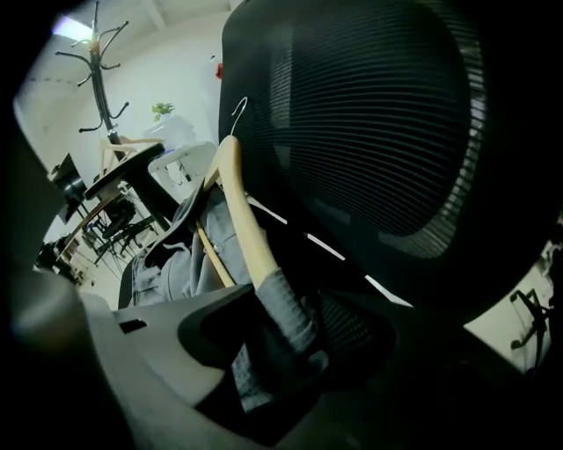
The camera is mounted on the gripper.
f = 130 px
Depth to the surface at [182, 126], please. around 1.154 meters
